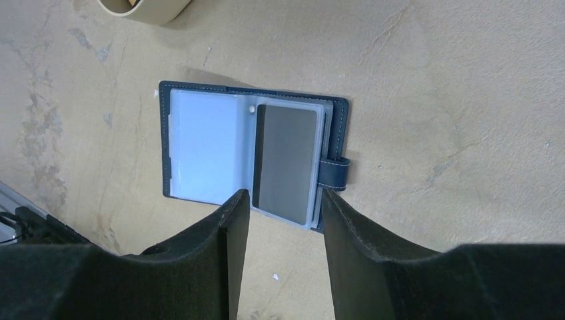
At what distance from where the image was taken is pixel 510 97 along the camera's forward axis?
0.163 meters

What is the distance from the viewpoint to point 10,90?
1.337 ft

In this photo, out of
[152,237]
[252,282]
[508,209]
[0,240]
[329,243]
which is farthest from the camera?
[0,240]

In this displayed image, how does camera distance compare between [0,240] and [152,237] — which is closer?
[152,237]

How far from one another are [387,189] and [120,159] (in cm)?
29.0

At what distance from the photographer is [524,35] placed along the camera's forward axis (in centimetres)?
15.5

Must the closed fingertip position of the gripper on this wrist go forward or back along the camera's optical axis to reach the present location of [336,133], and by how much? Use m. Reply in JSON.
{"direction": "forward", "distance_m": 0.055}

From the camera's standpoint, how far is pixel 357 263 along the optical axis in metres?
0.074

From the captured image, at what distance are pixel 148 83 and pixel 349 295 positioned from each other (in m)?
0.281

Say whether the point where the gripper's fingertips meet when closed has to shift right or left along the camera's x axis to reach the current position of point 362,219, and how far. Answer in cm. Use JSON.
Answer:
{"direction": "right", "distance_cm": 2.8}

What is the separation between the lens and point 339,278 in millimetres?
100

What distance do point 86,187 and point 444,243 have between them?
409 mm

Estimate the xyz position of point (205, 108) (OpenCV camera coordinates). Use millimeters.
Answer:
(-66, -45, 232)

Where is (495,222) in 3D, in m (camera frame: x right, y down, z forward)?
(0.129, 0.036, 0.178)

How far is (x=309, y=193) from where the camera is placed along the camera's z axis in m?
0.211

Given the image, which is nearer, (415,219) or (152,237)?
(415,219)

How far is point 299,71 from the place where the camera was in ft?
0.707

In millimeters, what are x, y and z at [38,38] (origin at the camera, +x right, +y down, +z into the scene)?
(-308, -157, 354)

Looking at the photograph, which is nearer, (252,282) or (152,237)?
(252,282)

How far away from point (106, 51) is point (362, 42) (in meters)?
0.270

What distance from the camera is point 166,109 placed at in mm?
242

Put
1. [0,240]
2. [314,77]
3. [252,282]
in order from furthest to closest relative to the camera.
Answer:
[0,240]
[252,282]
[314,77]

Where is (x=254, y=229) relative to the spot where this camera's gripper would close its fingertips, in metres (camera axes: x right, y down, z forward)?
(-0.029, 0.044, 0.114)

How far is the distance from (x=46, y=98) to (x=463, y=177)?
1.560 feet

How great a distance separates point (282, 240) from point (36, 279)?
228mm

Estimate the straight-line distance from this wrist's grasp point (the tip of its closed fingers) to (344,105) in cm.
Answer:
8.7

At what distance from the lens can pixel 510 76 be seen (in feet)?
0.529
